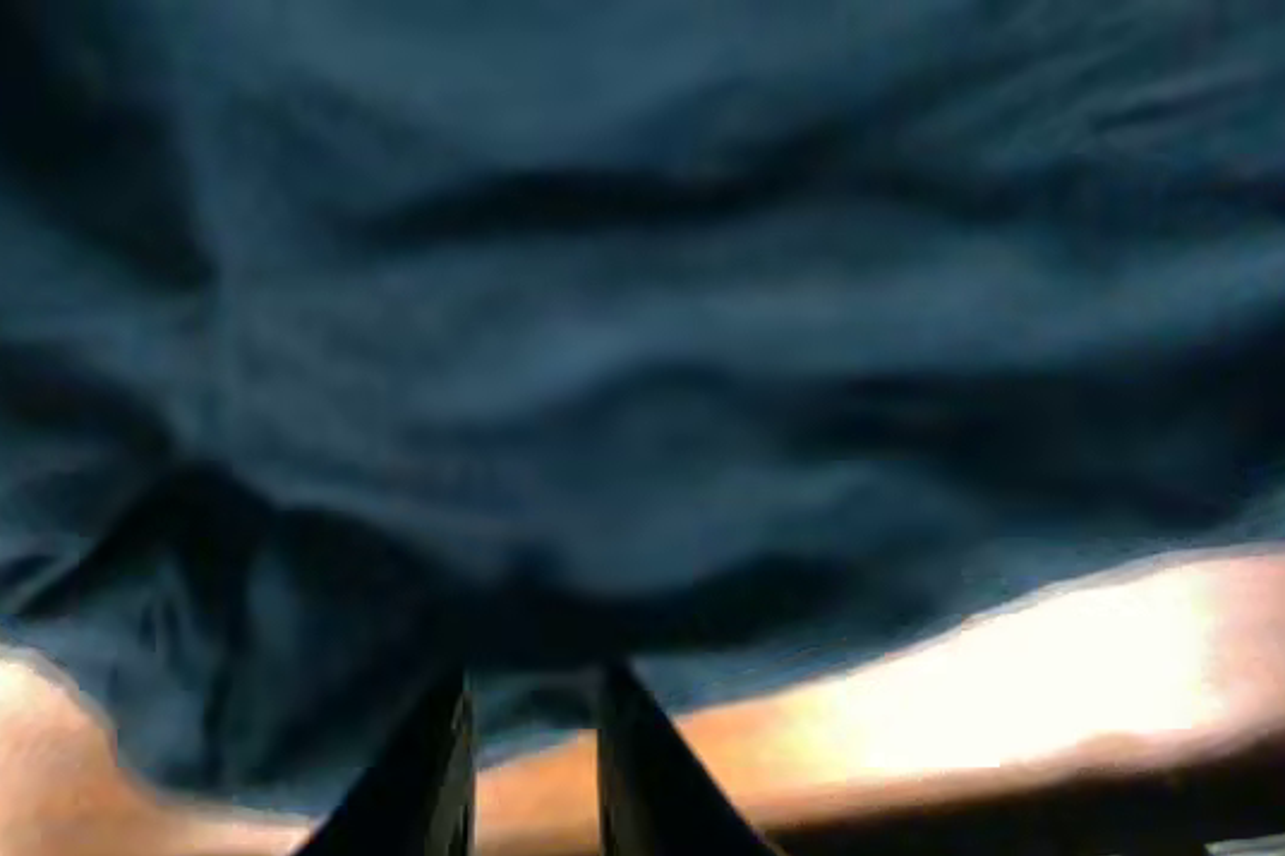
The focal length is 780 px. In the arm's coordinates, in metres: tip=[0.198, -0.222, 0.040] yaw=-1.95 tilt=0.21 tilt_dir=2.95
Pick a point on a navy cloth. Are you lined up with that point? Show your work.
Navy cloth: at (564, 336)
Going straight down, the gripper lands at: (527, 449)
Offset right in the image ≈ 0.005 m
Offset up in the image ≈ 0.022 m
Image right, in the arm's axes = (cos(yaw), sin(yaw)) = (cos(-1.95), sin(-1.95)) = (-0.370, -0.929)
Image up, in the arm's axes = (-sin(yaw), cos(yaw)) = (0.929, -0.370)
Move = offset right * image right + offset up * image up = 0.005 * (-0.370, -0.929) + 0.022 * (0.929, -0.370) = (0.019, -0.013) m
Target = tip + move = (0.198, -0.222) + (0.019, -0.013) = (0.217, -0.235) m
Distance to move = sqrt(0.019^2 + (-0.013)^2) = 0.023 m
Lined up (within 0.02 m)? 0.023 >= 0.02, so no
